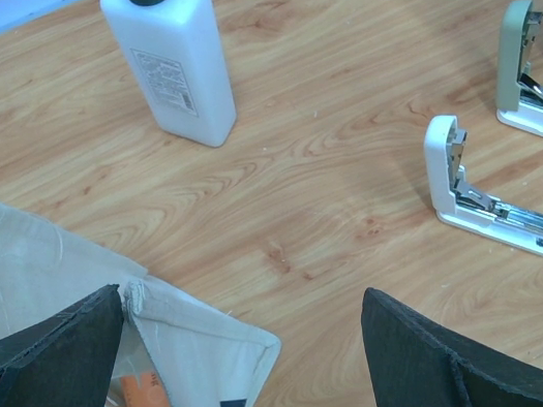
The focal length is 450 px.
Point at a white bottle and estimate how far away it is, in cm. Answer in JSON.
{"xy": [161, 23], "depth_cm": 31.3}
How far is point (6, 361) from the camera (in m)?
0.084
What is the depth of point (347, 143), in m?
0.441
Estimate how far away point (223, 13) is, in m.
0.519
